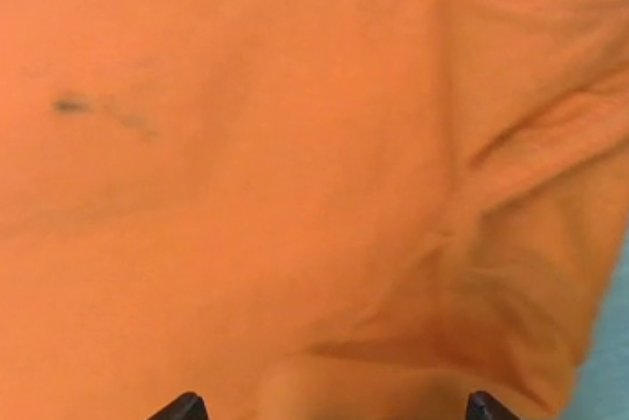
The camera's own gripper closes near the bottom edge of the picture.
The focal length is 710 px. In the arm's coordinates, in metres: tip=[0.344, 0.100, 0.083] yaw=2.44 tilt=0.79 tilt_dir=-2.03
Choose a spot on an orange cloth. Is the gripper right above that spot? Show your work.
Orange cloth: pixel (290, 149)
Where the gripper would land: (363, 383)
Offset right in the picture ≈ -0.030 m
Offset up in the picture ≈ 0.064 m
Picture right, in the arm's axes = (cos(yaw), sin(yaw)) = (cos(2.44), sin(2.44)) = (-0.764, 0.645)
Picture up, in the arm's axes = (-sin(yaw), cos(yaw)) = (-0.645, -0.764)
Move = offset right × picture right + offset up × picture up = -0.030 × (-0.764, 0.645) + 0.064 × (-0.645, -0.764) = (-0.018, -0.068) m
New position = tip + move = (0.344, 0.100) + (-0.018, -0.068) = (0.326, 0.032) m
Distance to move = √((-0.018)² + (-0.068)²) = 0.070 m
Lined up (within 0.02 m)? 0.070 ≥ 0.02, so no
